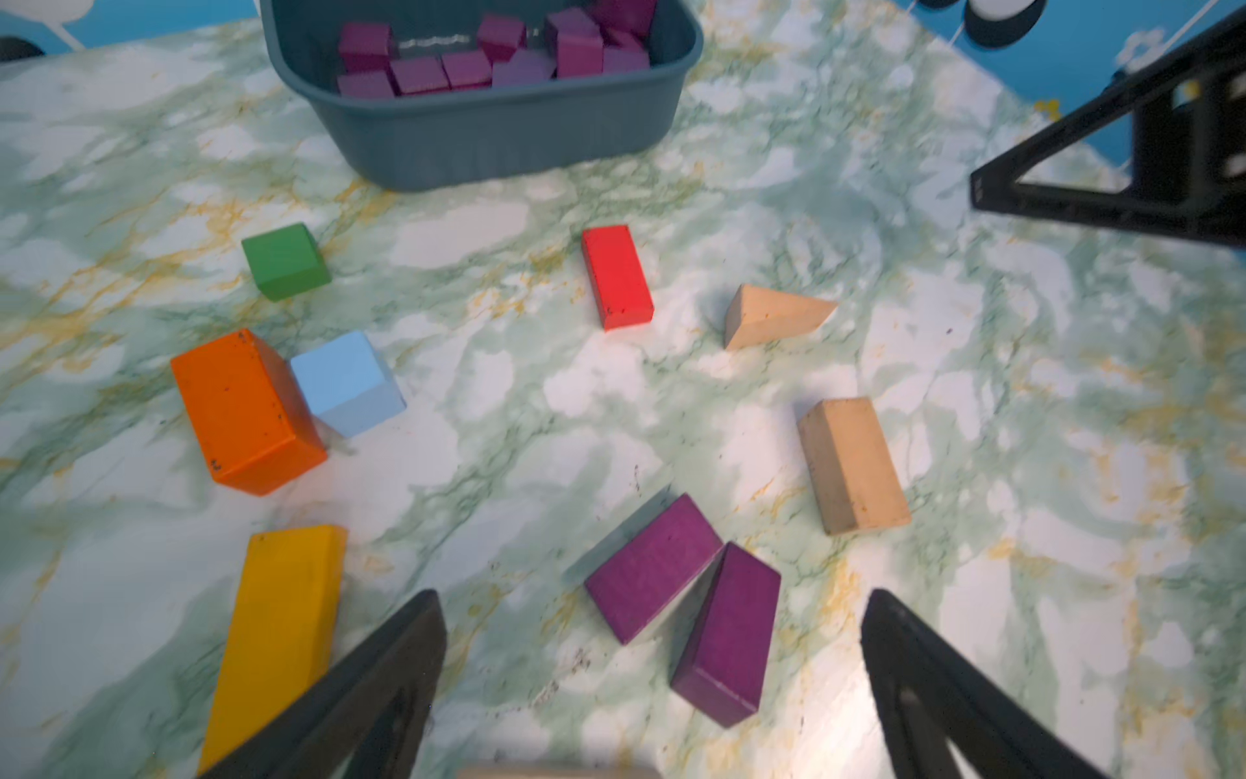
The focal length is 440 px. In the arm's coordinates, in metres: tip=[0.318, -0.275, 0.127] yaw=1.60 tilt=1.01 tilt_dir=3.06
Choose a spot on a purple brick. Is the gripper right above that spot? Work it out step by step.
Purple brick: at (664, 558)
Spot straight below the gripper: (603, 624)
Offset right in the image ~ 0.026 m
Offset up in the image ~ 0.024 m
Image right, in the arm's axes = (cos(yaw), sin(yaw)) = (cos(1.60), sin(1.60)) = (-0.029, 1.000)
Image up, in the arm's axes = (-sin(yaw), cos(yaw)) = (-1.000, -0.029)
Move = offset right * image right + offset up * image up = 0.026 * (-0.029, 1.000) + 0.024 * (-1.000, -0.029) = (-0.025, 0.025) m
Goal = tip + move = (0.318, -0.275) + (-0.025, 0.025) = (0.293, -0.250) m
Distance to move = sqrt((-0.025)**2 + 0.025**2) = 0.035 m
Lined up (within 0.02 m)? 0.035 >= 0.02, so no
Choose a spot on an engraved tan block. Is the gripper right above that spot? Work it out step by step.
Engraved tan block: at (858, 491)
Spot straight below the gripper: (603, 624)
Offset right in the image ~ 0.116 m
Offset up in the image ~ 0.051 m
Image right, in the arm's axes = (cos(yaw), sin(yaw)) = (cos(1.60), sin(1.60)) = (-0.029, 1.000)
Image up, in the arm's axes = (-sin(yaw), cos(yaw)) = (-1.000, -0.029)
Move = offset right * image right + offset up * image up = 0.116 * (-0.029, 1.000) + 0.051 * (-1.000, -0.029) = (-0.054, 0.115) m
Goal = tip + move = (0.318, -0.275) + (-0.054, 0.115) = (0.264, -0.160) m
Distance to move = sqrt((-0.054)**2 + 0.115**2) = 0.127 m
Lined up (within 0.02 m)? 0.127 >= 0.02, so no
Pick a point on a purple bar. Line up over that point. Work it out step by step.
Purple bar: at (720, 674)
Spot straight below the gripper: (603, 624)
Offset right in the image ~ 0.046 m
Offset up in the image ~ -0.016 m
Image right, in the arm's axes = (cos(yaw), sin(yaw)) = (cos(1.60), sin(1.60)) = (-0.029, 1.000)
Image up, in the arm's axes = (-sin(yaw), cos(yaw)) = (-1.000, -0.029)
Move = offset right * image right + offset up * image up = 0.046 * (-0.029, 1.000) + (-0.016) * (-1.000, -0.029) = (0.015, 0.046) m
Goal = tip + move = (0.318, -0.275) + (0.015, 0.046) = (0.333, -0.229) m
Distance to move = sqrt(0.015**2 + 0.046**2) = 0.048 m
Lined up already (within 0.02 m)? 0.048 >= 0.02, so no
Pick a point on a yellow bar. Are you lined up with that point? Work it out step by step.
Yellow bar: at (279, 644)
Spot straight below the gripper: (603, 624)
Offset right in the image ~ -0.118 m
Offset up in the image ~ -0.006 m
Image right, in the arm's axes = (cos(yaw), sin(yaw)) = (cos(1.60), sin(1.60)) = (-0.029, 1.000)
Image up, in the arm's axes = (-sin(yaw), cos(yaw)) = (-1.000, -0.029)
Move = offset right * image right + offset up * image up = -0.118 * (-0.029, 1.000) + (-0.006) * (-1.000, -0.029) = (0.009, -0.118) m
Goal = tip + move = (0.318, -0.275) + (0.009, -0.118) = (0.327, -0.393) m
Distance to move = sqrt(0.009**2 + (-0.118)**2) = 0.118 m
Lined up (within 0.02 m)? 0.118 >= 0.02, so no
